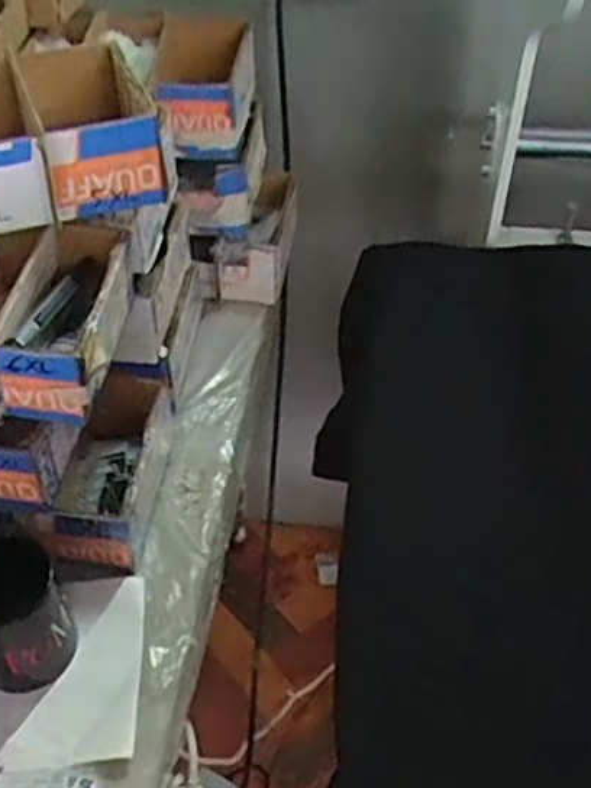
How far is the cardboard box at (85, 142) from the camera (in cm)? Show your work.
Edges: (75, 46), (123, 210)
Real span: about 14.0 cm
Span in pixels = sqrt((123 - 75)^2 + (210 - 46)^2) = 171 px
Focal length: about 840 px
Depth = focal length * real span / span in pixels = 840 * 14.0 / 171 = 68.8 cm
